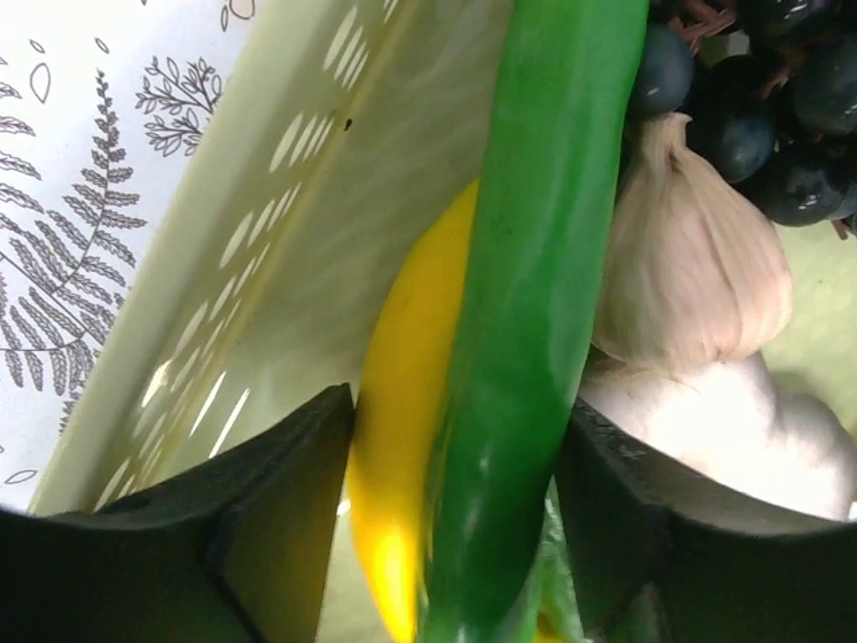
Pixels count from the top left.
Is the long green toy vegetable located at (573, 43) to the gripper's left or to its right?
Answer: Right.
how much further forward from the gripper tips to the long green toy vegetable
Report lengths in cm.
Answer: 1.5 centimetres.
